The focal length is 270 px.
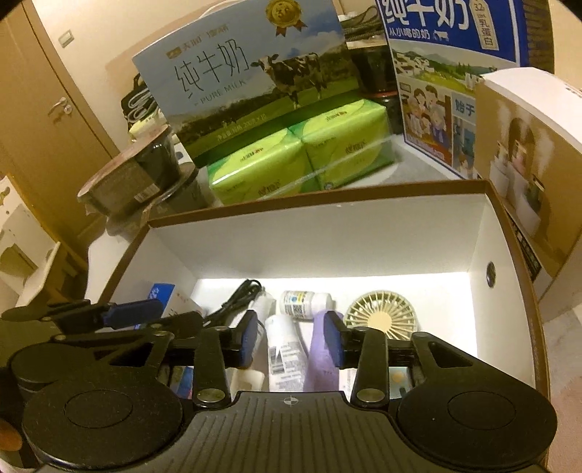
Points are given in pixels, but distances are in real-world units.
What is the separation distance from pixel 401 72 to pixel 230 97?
24.5cm

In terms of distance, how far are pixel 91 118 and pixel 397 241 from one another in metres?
1.689

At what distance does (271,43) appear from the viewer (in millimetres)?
275

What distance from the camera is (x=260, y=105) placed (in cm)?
33.3

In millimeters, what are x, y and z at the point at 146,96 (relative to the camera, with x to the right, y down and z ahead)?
(-515, -556, 761)

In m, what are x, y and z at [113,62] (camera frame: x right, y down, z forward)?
(-0.928, -1.000, 0.938)

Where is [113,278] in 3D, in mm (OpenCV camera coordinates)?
(-183, 28, 238)

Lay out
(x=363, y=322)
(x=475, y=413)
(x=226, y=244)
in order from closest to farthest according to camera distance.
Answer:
(x=475, y=413), (x=363, y=322), (x=226, y=244)

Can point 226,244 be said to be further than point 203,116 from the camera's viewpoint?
No

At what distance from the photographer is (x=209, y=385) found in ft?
0.204

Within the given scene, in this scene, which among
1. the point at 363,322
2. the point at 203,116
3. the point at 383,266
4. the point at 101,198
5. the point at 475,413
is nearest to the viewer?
the point at 475,413

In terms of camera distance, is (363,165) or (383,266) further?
(363,165)

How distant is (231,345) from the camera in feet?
0.317

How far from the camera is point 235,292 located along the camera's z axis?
297 mm

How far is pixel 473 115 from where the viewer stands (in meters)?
0.233

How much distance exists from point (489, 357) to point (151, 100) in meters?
1.071

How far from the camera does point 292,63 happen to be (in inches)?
11.85

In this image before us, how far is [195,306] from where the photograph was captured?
0.300 metres

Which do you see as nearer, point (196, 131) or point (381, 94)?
point (196, 131)

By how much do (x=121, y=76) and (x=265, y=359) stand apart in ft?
5.080

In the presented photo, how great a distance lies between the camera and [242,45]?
0.269 m

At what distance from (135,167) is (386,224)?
1.177ft

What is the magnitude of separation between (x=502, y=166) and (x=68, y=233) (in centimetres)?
217.4
